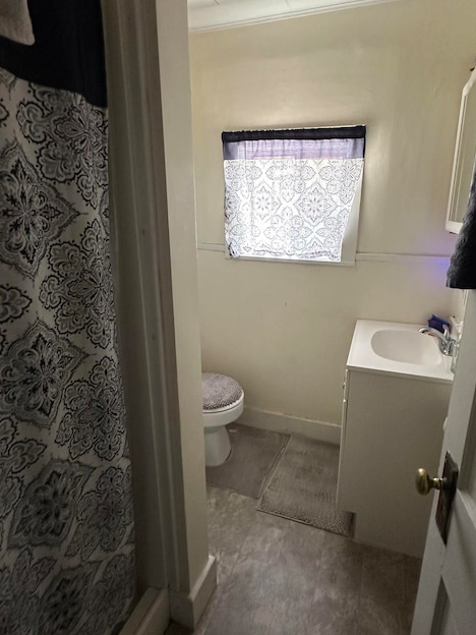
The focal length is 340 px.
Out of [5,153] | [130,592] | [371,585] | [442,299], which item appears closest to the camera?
[5,153]

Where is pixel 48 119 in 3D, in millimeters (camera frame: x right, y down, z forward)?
(-391, -415, 710)

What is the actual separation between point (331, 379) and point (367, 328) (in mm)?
447

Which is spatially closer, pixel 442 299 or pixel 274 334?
pixel 442 299

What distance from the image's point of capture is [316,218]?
5.96ft

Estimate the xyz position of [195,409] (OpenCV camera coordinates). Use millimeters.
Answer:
(-133, 301, 1149)

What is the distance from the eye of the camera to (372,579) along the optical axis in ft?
4.52

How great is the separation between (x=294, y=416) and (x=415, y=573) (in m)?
1.00

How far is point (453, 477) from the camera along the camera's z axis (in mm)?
641

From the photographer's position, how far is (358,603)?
1298mm

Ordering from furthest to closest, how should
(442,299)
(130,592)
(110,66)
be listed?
(442,299), (130,592), (110,66)

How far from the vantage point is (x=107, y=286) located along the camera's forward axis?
858mm

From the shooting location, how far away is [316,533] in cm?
158

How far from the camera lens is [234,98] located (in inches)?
72.3

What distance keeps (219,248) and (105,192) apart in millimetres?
1324

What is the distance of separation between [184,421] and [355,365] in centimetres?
73

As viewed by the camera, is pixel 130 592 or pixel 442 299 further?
pixel 442 299

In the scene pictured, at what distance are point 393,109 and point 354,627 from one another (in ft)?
7.22

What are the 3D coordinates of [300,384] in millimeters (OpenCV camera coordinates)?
(418, 423, 2176)

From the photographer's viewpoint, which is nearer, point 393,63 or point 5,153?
point 5,153

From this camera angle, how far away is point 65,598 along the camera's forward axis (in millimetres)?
911

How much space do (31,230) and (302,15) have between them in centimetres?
178

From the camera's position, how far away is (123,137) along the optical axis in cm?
84
